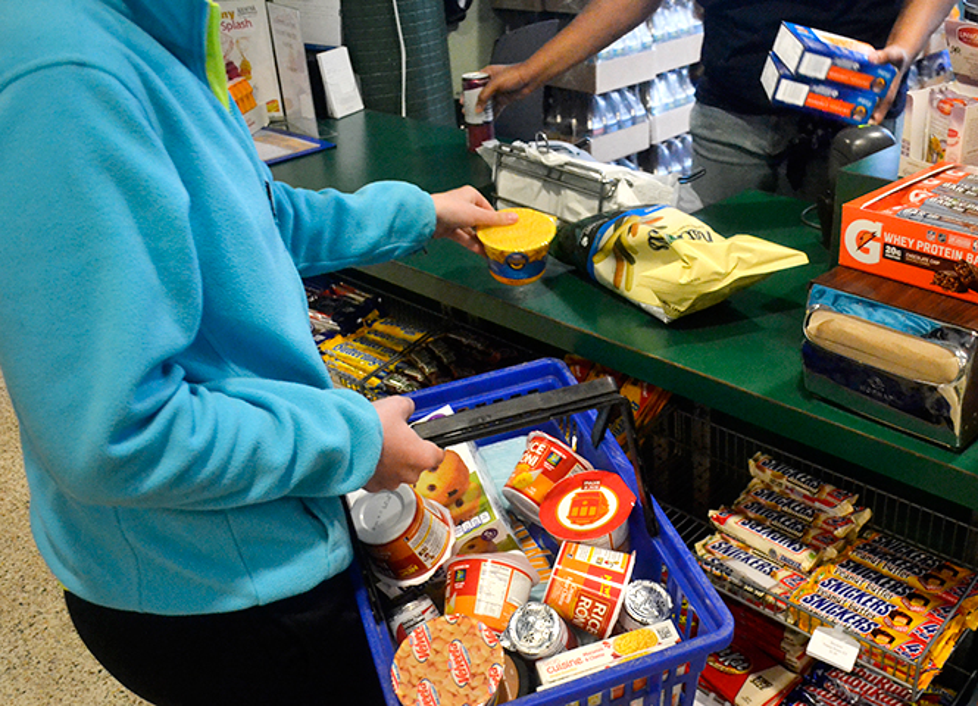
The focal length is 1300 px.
Q: In terms of distance from the camera, does the yellow package exceed the orange and white box at pixel column 606, row 653?
A: yes
Q: What's the length of the vector from the stacked cardboard box at pixel column 824, row 74 to the orange and white box at pixel column 606, row 653 (metres)? Tell me briefly.
A: About 0.87m, straight-line.
Q: How far back from the lens is the stacked cardboard box at pixel column 824, row 74 (metres)? Tell me briefly.
A: I'd say 1.72m.
Q: How far off is the cup noodles container at pixel column 403, row 534 from whoever took this picture (metres)? Tell me briefly.
A: It's roughly 1.35m from the lens.
Q: Give an estimate of the distance between the cup noodles container at pixel column 403, row 534 and point column 233, row 264. Measure in metres. Tell me briefly.
A: Somewhere around 0.35m.
Q: Which is the far one, point column 486, row 230 or point column 233, row 264? Tell me briefly.
A: Point column 486, row 230 is more distant.
